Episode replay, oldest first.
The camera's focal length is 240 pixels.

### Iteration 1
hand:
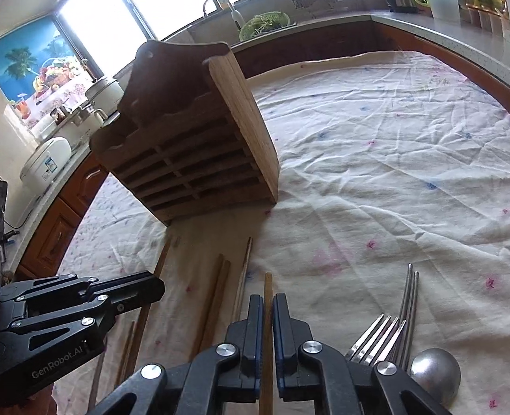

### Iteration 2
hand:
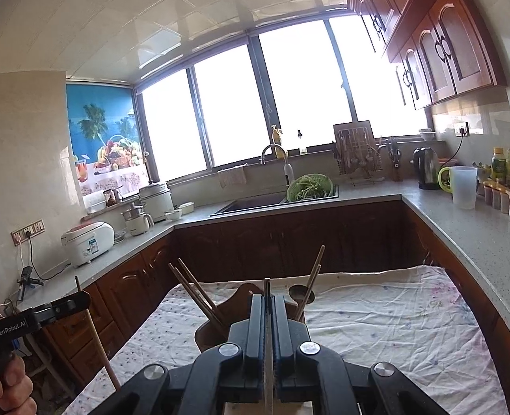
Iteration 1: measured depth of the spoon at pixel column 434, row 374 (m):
0.080
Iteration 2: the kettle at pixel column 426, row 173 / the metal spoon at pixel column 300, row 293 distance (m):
1.206
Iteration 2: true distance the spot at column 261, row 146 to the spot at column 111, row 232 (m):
1.385
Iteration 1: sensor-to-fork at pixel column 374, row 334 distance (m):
0.117
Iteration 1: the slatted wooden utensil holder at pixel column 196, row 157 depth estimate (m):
0.198
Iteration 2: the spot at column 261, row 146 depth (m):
2.069
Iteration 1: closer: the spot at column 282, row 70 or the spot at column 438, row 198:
spot at column 438, row 198
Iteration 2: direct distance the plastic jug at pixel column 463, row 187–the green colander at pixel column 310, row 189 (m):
0.948
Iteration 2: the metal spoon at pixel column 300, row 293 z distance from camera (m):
0.288
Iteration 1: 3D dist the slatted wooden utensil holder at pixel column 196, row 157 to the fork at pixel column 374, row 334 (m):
0.186
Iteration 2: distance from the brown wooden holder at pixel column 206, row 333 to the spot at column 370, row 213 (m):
1.113
